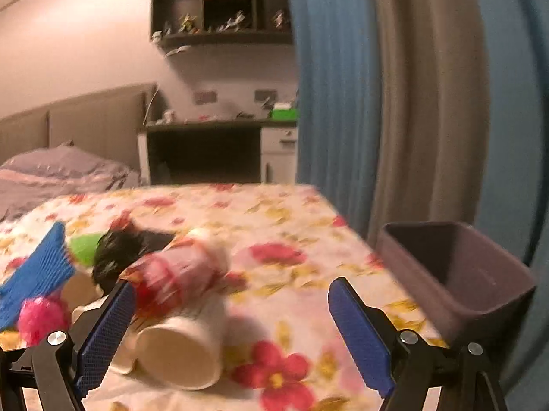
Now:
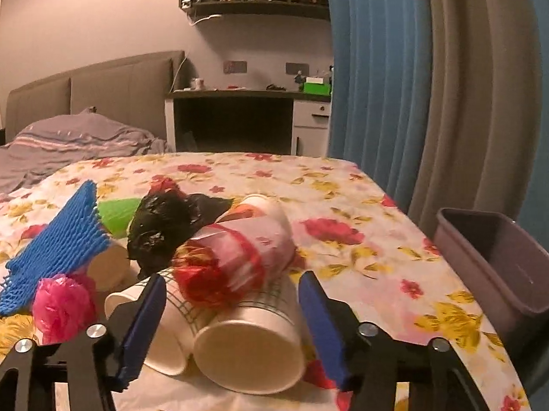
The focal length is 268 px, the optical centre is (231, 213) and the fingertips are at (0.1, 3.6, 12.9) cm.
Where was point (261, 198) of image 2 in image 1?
[204, 229]
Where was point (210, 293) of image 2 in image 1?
[143, 307]
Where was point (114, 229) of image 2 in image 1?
[85, 258]
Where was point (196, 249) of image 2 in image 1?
[133, 273]
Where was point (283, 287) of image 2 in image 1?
[207, 303]
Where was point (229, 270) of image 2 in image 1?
[155, 289]
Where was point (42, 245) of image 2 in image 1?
[24, 274]
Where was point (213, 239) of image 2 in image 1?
[145, 265]
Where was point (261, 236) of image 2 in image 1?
[180, 262]
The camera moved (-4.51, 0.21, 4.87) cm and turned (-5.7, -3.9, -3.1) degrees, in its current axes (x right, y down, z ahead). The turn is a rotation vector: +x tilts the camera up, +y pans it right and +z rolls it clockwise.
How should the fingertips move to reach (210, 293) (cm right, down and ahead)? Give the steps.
Same point in image 1: (143, 307)
Lens distortion: too large to triangulate
Depth ≈ 14.4 cm
Right of the camera = (x - centre x) · depth / focal length = (210 - 231) · 14.4 / 268 = -1.1 cm
Down from the camera = (y - centre y) · depth / focal length = (293 - 213) · 14.4 / 268 = 4.3 cm
From the fingertips = (right, down, depth) - fingertips = (-1.1, 4.3, 14.4) - (0.1, 3.6, 12.9) = (-1.2, 0.7, 1.5) cm
Is that point where the fingertips would close? maybe
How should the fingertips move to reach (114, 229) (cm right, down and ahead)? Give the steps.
Same point in image 1: (85, 258)
Lens distortion: too large to triangulate
Depth ≈ 32.7 cm
Right of the camera ≈ -15.4 cm
Down from the camera ≈ 2.0 cm
From the fingertips = (right, down, depth) - fingertips = (-15.4, 2.0, 32.7) - (0.1, 3.6, 12.9) = (-15.5, -1.6, 19.8) cm
Is that point where the fingertips would close? no
